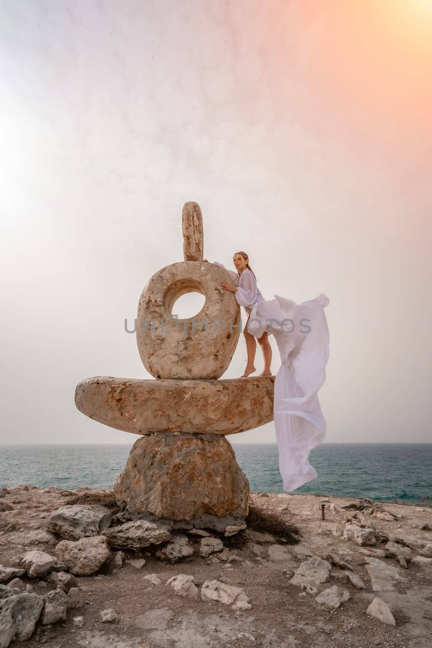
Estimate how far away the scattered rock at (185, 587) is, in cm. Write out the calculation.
Opposite edges: (165, 583), (200, 593)
True size ≈ 28.5 cm
Apparent size = √((200 - 165)² + (593 - 583)²) = 36 px
Focal length ≈ 390 px
Distance = focal length · true size / apparent size = 390 · 28.5 / 36 = 308.8 cm
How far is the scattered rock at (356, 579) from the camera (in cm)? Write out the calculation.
Opposite edges: (347, 571), (362, 589)
True size ≈ 19.7 cm
Apparent size = √((362 - 347)² + (589 - 571)²) = 23 px
Distance = focal length · true size / apparent size = 390 · 19.7 / 23 = 334.0 cm
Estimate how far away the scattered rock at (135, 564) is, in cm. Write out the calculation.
Opposite edges: (125, 563), (145, 562)
True size ≈ 19.8 cm
Apparent size = √((145 - 125)² + (563 - 562)²) = 20 px
Distance = focal length · true size / apparent size = 390 · 19.8 / 20 = 386.1 cm
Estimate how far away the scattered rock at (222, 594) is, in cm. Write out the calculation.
Opposite edges: (200, 589), (250, 604)
True size ≈ 40.7 cm
Apparent size = √((250 - 200)² + (604 - 589)²) = 52 px
Distance = focal length · true size / apparent size = 390 · 40.7 / 52 = 305.3 cm
